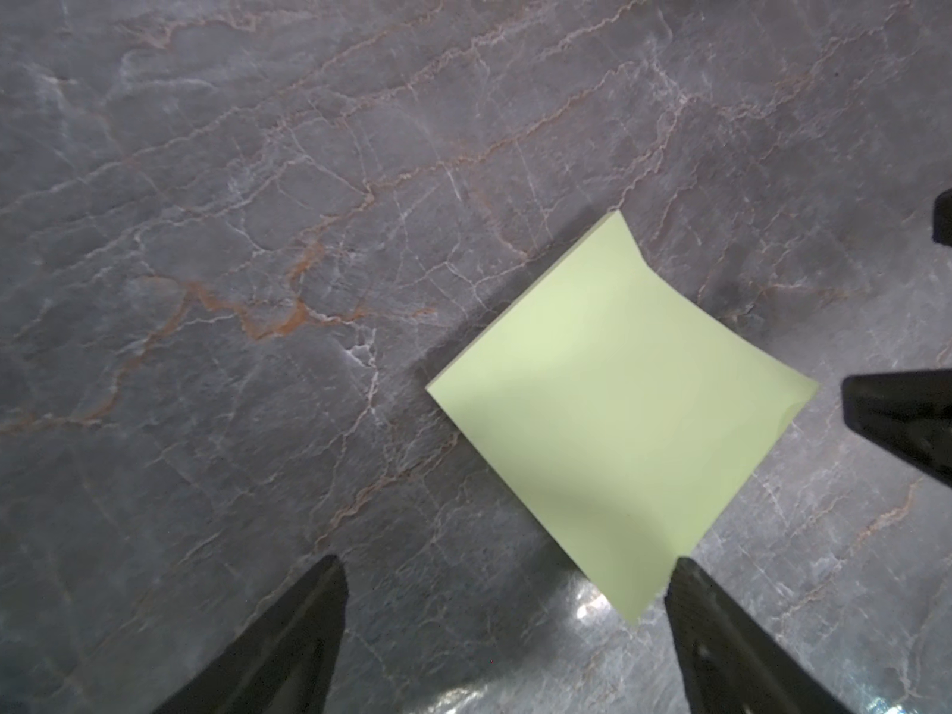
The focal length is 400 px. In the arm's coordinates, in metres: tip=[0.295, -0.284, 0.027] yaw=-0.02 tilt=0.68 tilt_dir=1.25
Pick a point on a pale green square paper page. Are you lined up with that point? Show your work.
Pale green square paper page: pixel (620, 407)
Going straight down, the gripper lands at: (487, 557)
Offset right in the image: about 0.039 m
Offset up in the image: about 0.039 m
Image right, in the arm's axes = (cos(yaw), sin(yaw)) = (cos(-0.02), sin(-0.02)) = (1.000, -0.020)
Image up, in the arm's axes = (-sin(yaw), cos(yaw)) = (0.020, 1.000)
Move = offset right * image right + offset up * image up = 0.039 * (1.000, -0.020) + 0.039 * (0.020, 1.000) = (0.040, 0.038) m
New position = tip + move = (0.295, -0.284) + (0.040, 0.038) = (0.335, -0.246) m
Length of the move = sqrt(0.040^2 + 0.038^2) = 0.055 m
Lined up (within 0.02 m)? 0.055 >= 0.02, so no
